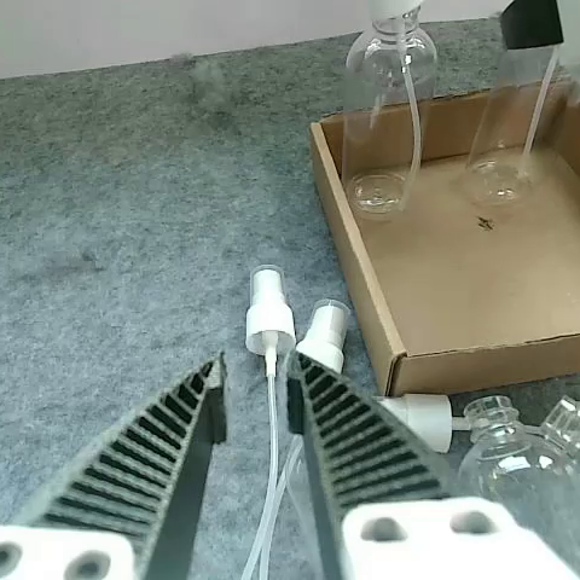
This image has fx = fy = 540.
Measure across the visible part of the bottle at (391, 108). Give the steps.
Physical span ≈ 4.1 cm
Edge pixels: (345, 105), (428, 111)
Span in pixels = sqrt((428 - 345)^2 + (111 - 105)^2) = 83 px
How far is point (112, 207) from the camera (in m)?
0.326
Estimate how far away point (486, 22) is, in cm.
40.9
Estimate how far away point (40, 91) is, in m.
0.407
